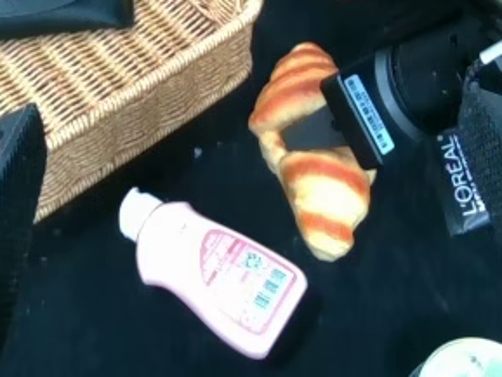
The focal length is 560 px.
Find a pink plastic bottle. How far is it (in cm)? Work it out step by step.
Location: (235, 282)
Endpoints: (119, 216), (286, 320)
Apparent span = √((286 − 119)² + (320 − 216)²) = 197 px
True span ≈ 10.9 cm
Distance from the camera = focal length × true span ÷ apparent span = 560 × 10.9 ÷ 197 = 31.0 cm
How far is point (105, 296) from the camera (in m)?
0.323
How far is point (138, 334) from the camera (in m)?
0.312
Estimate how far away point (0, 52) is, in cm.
40.6
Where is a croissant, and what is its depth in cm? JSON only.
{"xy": [323, 178], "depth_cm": 32.4}
